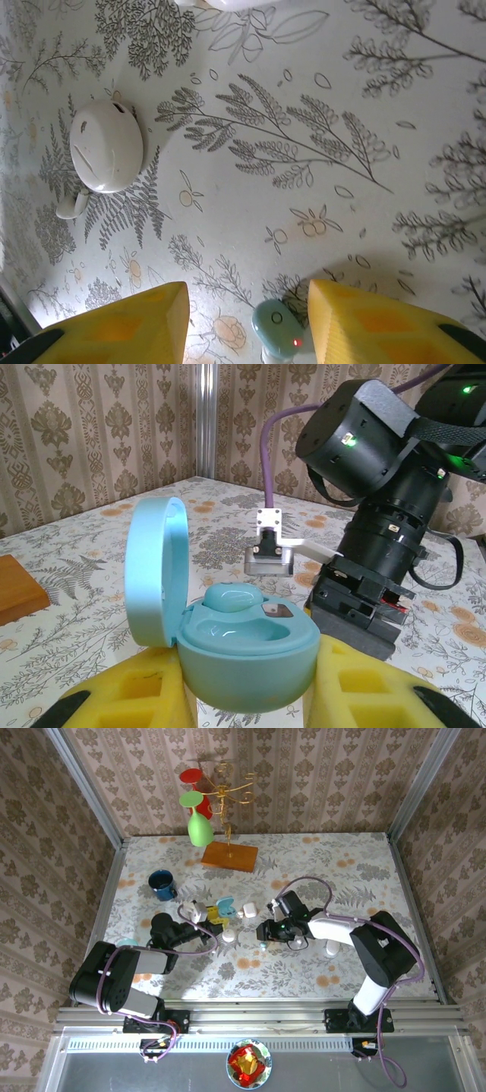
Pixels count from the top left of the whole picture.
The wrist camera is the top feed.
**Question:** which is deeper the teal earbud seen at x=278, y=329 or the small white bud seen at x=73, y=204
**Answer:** the small white bud

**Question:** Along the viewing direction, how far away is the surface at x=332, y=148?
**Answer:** 9.8 centimetres

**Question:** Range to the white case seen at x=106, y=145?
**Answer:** 14.2 centimetres

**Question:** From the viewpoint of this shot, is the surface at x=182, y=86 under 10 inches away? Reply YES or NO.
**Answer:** YES

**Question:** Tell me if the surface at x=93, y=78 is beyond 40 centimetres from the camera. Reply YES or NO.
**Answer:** NO

